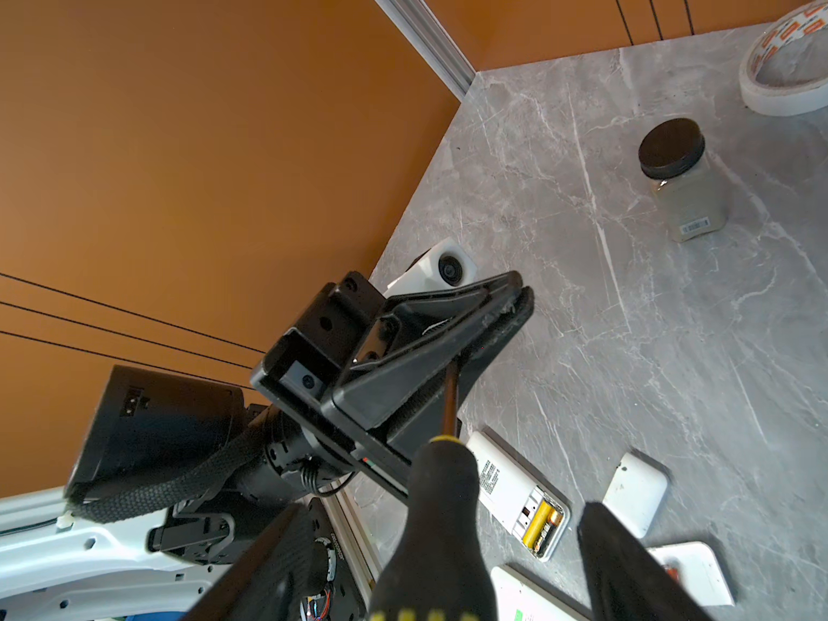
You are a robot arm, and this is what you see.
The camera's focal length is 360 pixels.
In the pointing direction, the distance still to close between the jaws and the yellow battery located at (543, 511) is 17 cm.
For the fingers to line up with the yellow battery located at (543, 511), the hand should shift 10 cm right.
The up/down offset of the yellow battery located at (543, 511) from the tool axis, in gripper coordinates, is 22 cm down.
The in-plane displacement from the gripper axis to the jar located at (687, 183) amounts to 19 cm right and 5 cm up.
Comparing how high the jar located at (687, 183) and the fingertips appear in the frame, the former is higher.
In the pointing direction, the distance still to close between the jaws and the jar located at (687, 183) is 23 cm.
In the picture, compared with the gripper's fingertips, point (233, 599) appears lower.
